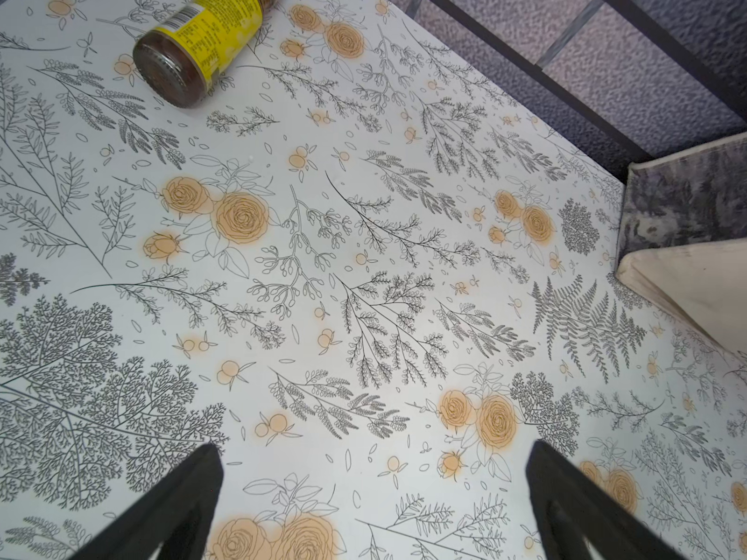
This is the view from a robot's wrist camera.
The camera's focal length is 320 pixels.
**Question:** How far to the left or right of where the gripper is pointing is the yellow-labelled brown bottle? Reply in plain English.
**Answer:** Just about 12.0 centimeters to the left.

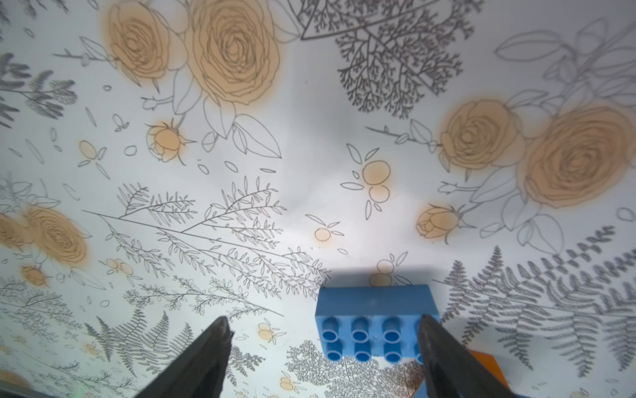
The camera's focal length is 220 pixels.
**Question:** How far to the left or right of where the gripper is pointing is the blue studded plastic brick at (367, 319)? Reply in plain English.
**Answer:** Just about 2.3 centimeters to the right.

